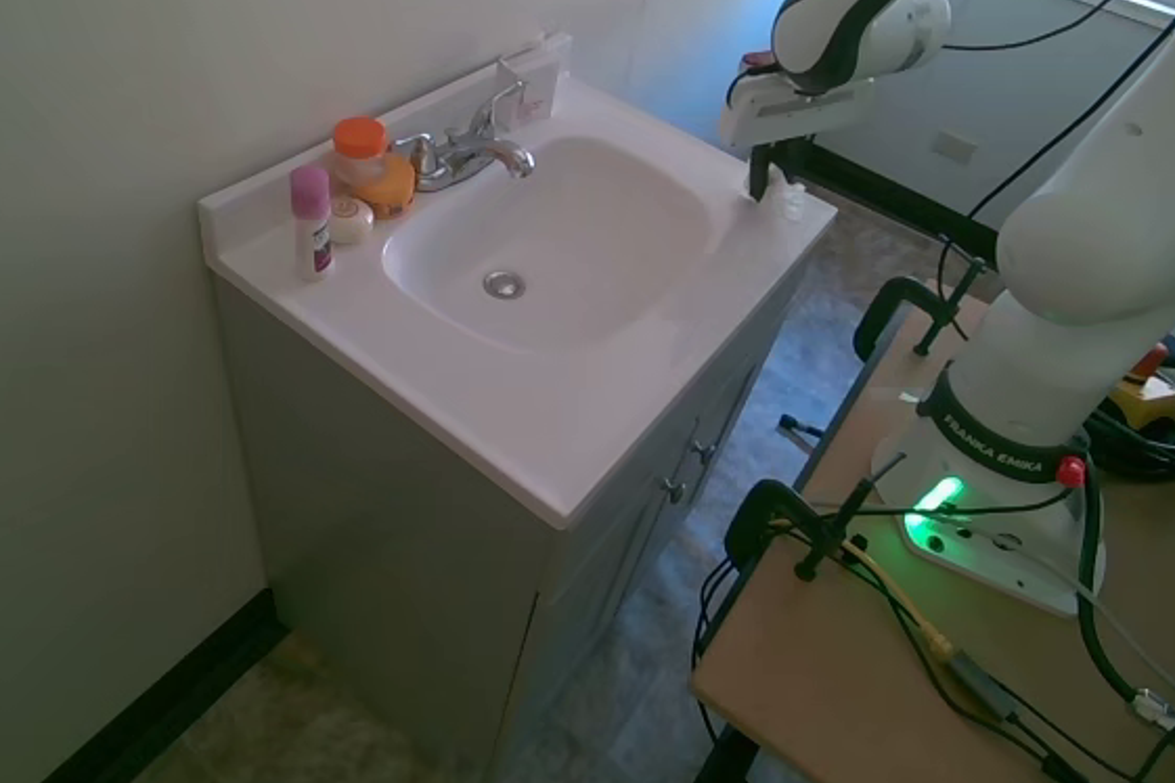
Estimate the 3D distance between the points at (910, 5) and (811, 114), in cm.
20.8
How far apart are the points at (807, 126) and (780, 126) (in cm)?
4.3
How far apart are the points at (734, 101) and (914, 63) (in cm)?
18.9
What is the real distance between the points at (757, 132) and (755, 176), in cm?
8.9
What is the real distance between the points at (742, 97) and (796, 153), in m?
0.14
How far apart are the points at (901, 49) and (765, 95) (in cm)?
16.5
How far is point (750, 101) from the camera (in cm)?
92.1
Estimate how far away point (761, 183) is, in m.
1.03
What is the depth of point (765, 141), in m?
0.97
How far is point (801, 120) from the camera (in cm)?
97.5
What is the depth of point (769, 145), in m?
0.99
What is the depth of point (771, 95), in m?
0.93
